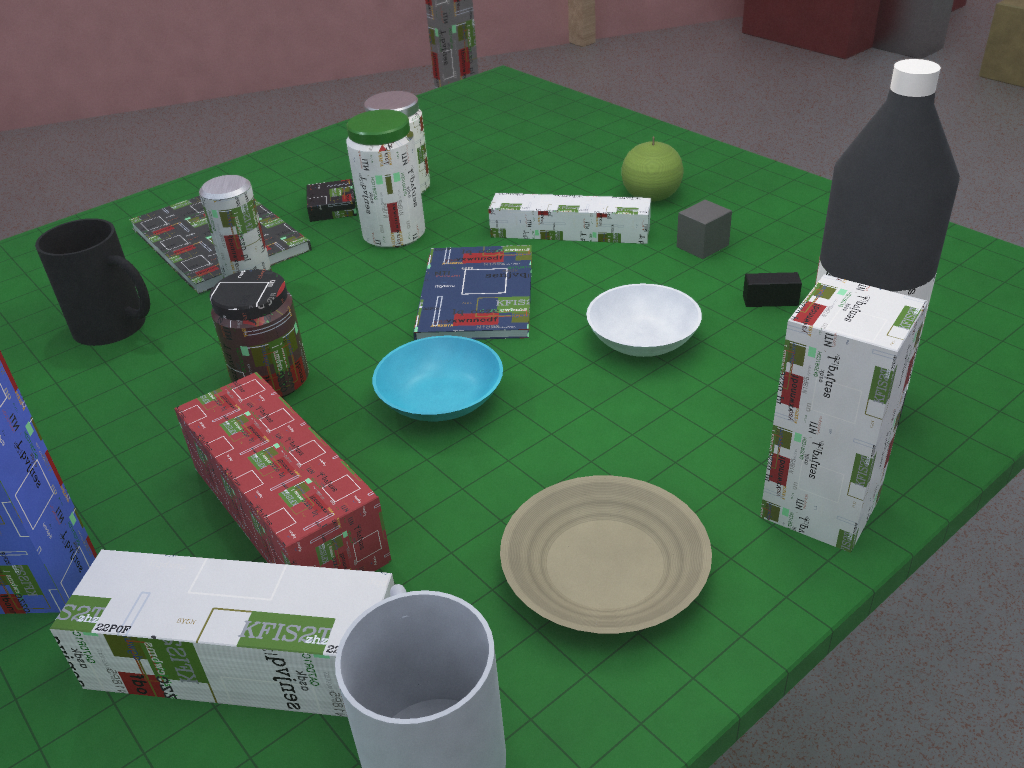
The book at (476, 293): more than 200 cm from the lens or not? no
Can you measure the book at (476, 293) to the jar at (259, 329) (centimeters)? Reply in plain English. Straight line: 25.6 cm.
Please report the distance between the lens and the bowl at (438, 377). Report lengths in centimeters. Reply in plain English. About 91.9 cm.
